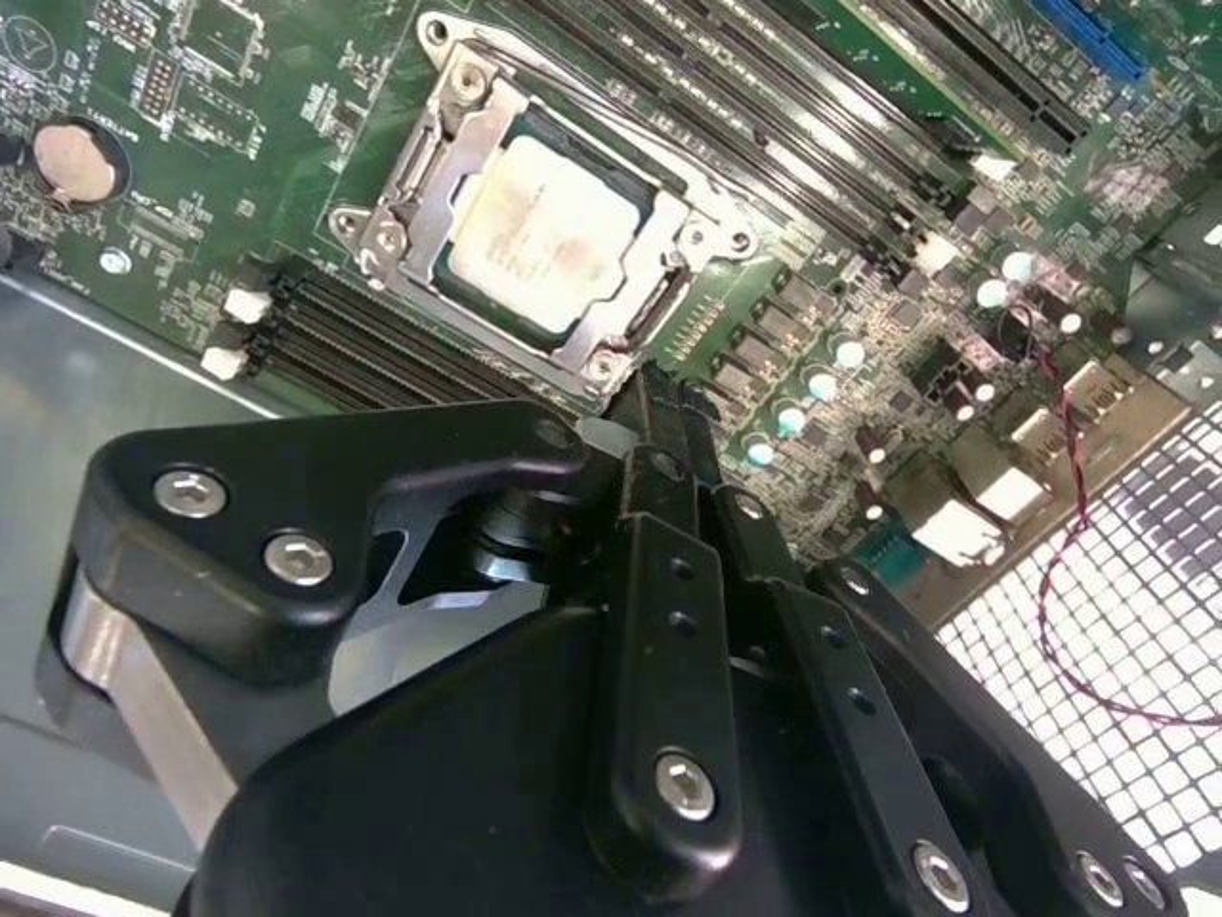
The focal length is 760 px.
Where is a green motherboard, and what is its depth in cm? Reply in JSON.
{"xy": [909, 167], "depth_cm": 19.6}
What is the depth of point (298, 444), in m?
0.08
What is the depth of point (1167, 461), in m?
0.20
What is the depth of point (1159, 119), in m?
0.19
